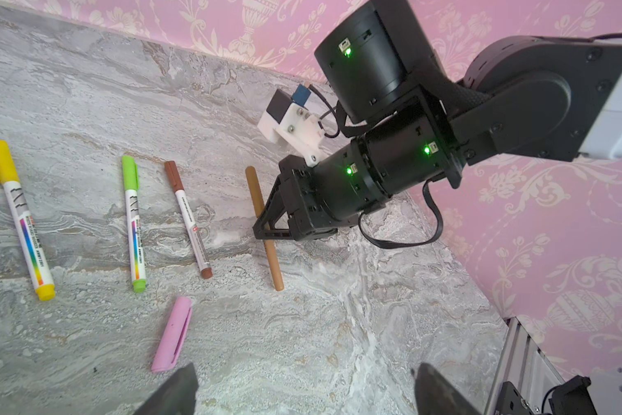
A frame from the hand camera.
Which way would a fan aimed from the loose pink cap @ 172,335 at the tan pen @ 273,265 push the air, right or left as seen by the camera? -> right
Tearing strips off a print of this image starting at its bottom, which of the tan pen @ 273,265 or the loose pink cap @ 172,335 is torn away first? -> the loose pink cap
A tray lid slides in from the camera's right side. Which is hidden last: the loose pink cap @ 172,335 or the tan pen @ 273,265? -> the loose pink cap
